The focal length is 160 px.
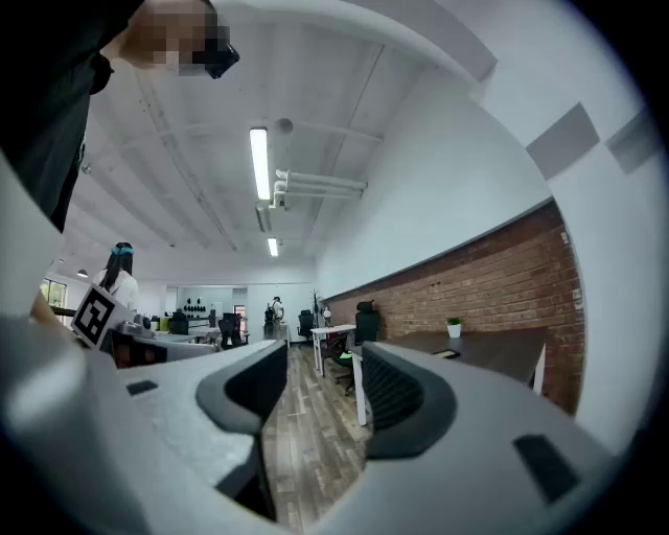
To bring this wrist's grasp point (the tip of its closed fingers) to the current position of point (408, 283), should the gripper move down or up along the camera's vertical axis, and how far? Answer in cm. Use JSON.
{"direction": "down", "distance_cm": 14.4}

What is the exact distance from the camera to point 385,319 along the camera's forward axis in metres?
2.105

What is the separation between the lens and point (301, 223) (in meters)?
3.715

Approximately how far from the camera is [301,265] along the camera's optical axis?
17.991ft

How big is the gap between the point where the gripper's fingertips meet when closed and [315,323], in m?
5.120

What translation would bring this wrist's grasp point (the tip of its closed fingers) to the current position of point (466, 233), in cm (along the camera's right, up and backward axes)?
(100.3, 28.8, -79.5)

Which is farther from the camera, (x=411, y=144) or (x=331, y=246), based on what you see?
(x=331, y=246)

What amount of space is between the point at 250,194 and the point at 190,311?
5.128 m

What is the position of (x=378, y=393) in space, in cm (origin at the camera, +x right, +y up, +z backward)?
(3.0, -7.3, -7.4)

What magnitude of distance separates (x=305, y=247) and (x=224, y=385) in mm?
4985

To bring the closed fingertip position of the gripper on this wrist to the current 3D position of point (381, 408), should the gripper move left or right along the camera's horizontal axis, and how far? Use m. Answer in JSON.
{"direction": "right", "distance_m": 0.037}

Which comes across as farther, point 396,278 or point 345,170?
point 345,170

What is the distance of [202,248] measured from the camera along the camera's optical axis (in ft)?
15.979

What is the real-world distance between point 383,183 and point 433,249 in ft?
3.647

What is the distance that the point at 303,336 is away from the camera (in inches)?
193.08

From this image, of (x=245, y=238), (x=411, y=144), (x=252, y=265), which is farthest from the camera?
(x=252, y=265)

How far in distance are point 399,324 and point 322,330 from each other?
141.8 cm

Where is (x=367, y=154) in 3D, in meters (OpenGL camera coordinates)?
(0.587, 1.632, -1.979)

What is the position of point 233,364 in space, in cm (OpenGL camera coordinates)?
(-4.4, -4.6, -6.2)

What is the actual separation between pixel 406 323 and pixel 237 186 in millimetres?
3478

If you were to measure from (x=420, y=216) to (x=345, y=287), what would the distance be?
2.123 metres

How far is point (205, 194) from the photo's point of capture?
2553mm

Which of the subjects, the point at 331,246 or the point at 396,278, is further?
the point at 331,246

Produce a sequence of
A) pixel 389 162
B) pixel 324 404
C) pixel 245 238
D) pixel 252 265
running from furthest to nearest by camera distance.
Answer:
pixel 252 265 → pixel 245 238 → pixel 389 162 → pixel 324 404

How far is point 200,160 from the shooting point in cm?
181.9

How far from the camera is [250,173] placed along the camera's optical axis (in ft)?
7.592

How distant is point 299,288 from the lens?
527.2 cm
